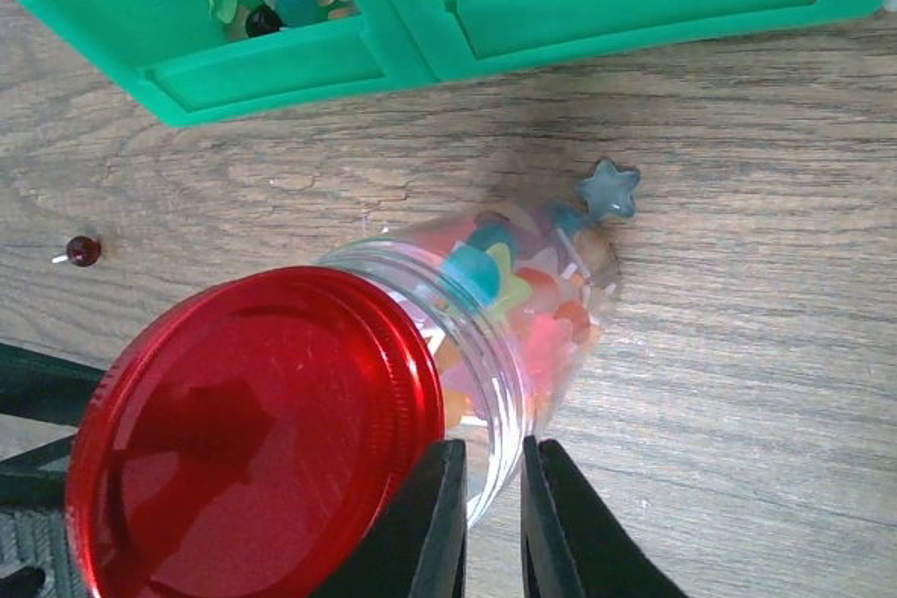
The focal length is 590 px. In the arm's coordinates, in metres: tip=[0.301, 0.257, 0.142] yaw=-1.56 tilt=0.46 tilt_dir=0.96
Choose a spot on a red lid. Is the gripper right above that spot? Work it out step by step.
Red lid: at (254, 428)
Going straight down, the gripper lands at: (613, 317)
Offset right in the picture ≈ -0.035 m
Offset up in the picture ≈ 0.007 m, after correcting for the viewing angle (in raw pixels, the point is below the landing spot)
Picture right, in the arm's axes = (cos(yaw), sin(yaw)) = (cos(-1.56), sin(-1.56)) = (0.011, -1.000)
Picture up, in the arm's axes = (-sin(yaw), cos(yaw)) = (1.000, 0.011)
Move = offset right · picture right + offset up · picture up = -0.035 · (0.011, -1.000) + 0.007 · (1.000, 0.011) = (0.007, 0.035) m
Target = tip + move = (0.301, 0.257) + (0.007, 0.035) = (0.308, 0.292) m
Distance to move = √(0.007² + 0.035²) = 0.036 m
Lined up (within 0.02 m)? 0.036 ≥ 0.02, so no
